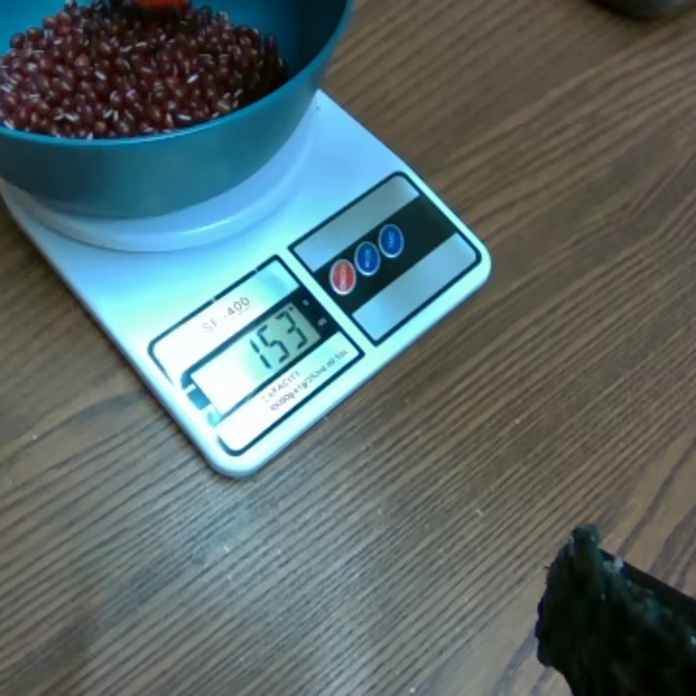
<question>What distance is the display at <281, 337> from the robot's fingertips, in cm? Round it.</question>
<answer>Roughly 16 cm.</answer>
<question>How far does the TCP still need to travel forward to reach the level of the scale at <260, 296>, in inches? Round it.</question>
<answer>Approx. 7 in.</answer>
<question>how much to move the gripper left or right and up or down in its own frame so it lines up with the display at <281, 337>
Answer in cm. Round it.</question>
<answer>In gripper coordinates, pointing the fingers straight at the display at <281, 337> calls for a shift of 1 cm to the right and 3 cm down.</answer>
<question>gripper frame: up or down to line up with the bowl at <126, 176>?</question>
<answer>To aim directly at the bowl at <126, 176>, the end effector must shift, in its own frame, up.</answer>
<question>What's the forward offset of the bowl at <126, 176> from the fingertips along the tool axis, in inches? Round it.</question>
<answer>About 5 in.</answer>
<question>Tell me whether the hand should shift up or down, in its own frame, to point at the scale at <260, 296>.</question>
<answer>To aim directly at the scale at <260, 296>, the end effector must shift, in its own frame, down.</answer>
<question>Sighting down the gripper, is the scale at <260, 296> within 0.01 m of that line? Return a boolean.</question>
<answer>false</answer>
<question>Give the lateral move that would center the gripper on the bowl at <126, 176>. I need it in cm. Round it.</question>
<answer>4 cm to the left to line up with the bowl at <126, 176>.</answer>
